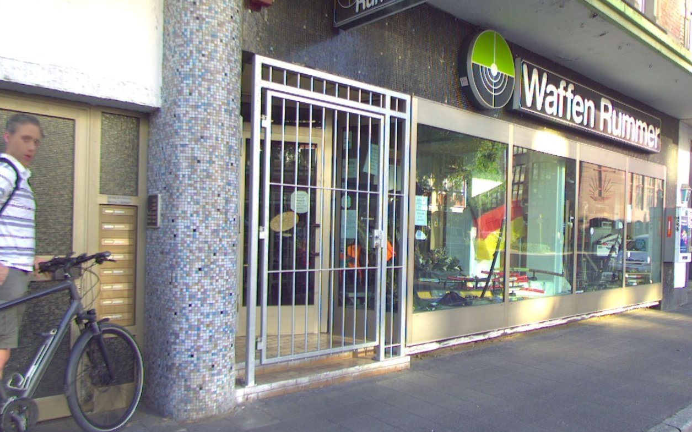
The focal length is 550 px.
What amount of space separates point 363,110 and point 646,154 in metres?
6.68

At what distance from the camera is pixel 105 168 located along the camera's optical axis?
13.8ft

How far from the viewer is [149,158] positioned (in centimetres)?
441

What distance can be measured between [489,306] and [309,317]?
2142 millimetres

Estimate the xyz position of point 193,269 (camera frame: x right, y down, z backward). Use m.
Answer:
(-1.09, 0.37, -3.99)

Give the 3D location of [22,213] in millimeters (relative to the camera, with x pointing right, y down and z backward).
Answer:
(-1929, -10, -3423)

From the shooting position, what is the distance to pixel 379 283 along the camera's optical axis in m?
5.20

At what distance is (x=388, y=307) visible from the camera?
5.64m

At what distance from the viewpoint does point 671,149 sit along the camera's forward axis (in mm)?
10129

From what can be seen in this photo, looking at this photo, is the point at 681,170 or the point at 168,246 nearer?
the point at 168,246

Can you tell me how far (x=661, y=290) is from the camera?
9944 mm

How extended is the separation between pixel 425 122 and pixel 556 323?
3.96 metres

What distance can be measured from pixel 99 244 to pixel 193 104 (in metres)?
1.24

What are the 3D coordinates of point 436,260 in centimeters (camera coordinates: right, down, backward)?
(127, 60, -756)

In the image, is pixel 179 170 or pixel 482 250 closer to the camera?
pixel 179 170

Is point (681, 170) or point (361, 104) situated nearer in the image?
point (361, 104)

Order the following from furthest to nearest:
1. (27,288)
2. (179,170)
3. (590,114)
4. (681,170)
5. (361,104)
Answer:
(681,170), (590,114), (361,104), (179,170), (27,288)

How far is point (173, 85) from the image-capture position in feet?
13.4

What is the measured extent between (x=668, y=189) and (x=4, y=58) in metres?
10.5

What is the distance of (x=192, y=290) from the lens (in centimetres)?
400

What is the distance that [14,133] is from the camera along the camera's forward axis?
135 inches

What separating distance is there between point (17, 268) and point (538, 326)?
639 cm

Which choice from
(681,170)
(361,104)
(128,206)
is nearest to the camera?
(128,206)
